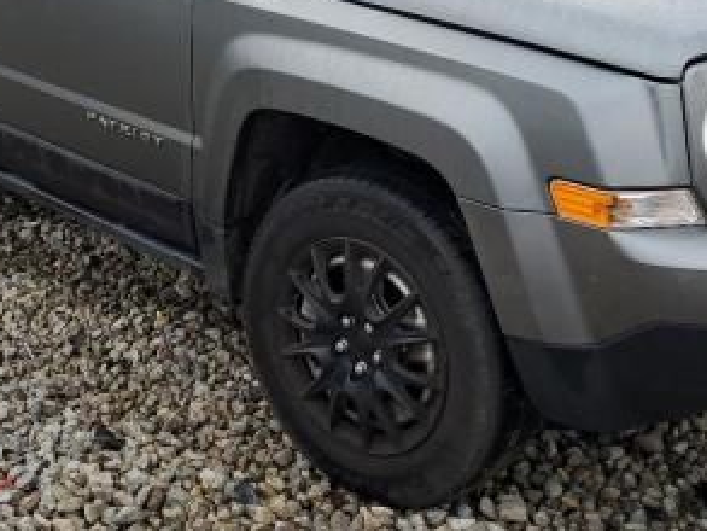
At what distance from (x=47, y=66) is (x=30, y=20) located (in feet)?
0.52

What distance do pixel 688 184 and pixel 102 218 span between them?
195 centimetres

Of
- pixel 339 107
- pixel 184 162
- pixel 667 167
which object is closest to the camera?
pixel 667 167

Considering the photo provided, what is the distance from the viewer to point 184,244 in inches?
137

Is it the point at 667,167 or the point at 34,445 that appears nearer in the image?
the point at 667,167

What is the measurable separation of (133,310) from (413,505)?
5.22 ft

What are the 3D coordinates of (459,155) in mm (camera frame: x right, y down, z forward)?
(219, -226, 2577)

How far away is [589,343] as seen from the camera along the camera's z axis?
2.52 meters

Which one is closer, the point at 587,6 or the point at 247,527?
the point at 587,6

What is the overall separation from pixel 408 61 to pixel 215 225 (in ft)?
2.72

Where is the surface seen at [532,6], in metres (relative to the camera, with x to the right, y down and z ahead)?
(0.37, -0.54, 2.56)

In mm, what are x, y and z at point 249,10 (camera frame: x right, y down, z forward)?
(-253, -621, 3043)

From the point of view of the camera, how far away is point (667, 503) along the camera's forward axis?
10.2 feet

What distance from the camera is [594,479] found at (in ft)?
10.6

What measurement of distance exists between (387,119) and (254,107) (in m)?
0.45

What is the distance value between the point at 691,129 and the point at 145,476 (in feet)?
5.55

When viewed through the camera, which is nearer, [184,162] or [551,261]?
[551,261]

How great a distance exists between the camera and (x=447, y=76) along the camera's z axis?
263 cm

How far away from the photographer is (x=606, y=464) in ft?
10.8

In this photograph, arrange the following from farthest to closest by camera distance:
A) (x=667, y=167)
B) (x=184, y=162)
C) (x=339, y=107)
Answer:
(x=184, y=162) → (x=339, y=107) → (x=667, y=167)

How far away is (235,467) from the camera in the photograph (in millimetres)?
3341

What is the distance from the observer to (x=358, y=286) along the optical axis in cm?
291

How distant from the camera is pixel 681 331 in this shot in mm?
2454
